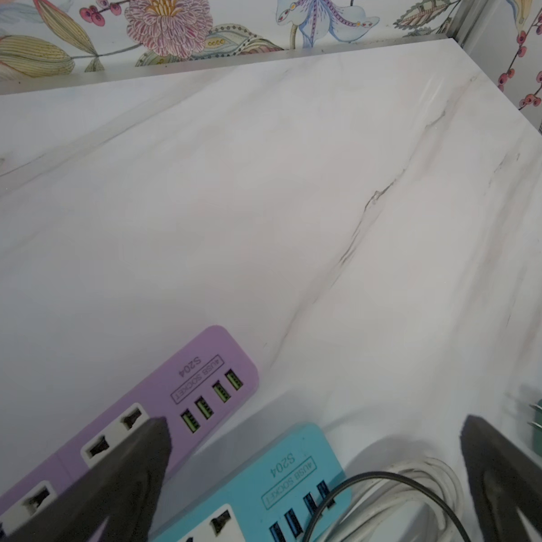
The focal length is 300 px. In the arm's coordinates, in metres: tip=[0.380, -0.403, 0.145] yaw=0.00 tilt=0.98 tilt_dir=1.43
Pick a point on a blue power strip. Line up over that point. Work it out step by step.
Blue power strip: pixel (276, 479)
Going straight down, the gripper lands at: (283, 438)
Gap right in the image ≈ -0.003 m
Gap up in the image ≈ -0.019 m
Image right, in the arm's axes = (cos(yaw), sin(yaw)) = (cos(0.00), sin(0.00)) = (1.000, 0.000)
Image up, in the arm's axes = (-sin(yaw), cos(yaw)) = (0.000, 1.000)
Move = gap right * image right + gap up * image up = -0.003 * (1.000, 0.000) + (-0.019) * (0.000, 1.000) = (-0.003, -0.019) m
Goal = tip + move = (0.380, -0.403) + (-0.003, -0.019) = (0.377, -0.422) m
Length of the move = sqrt((-0.003)^2 + (-0.019)^2) = 0.019 m
Lined up before the move (within 0.02 m)? 0.019 < 0.02, so yes
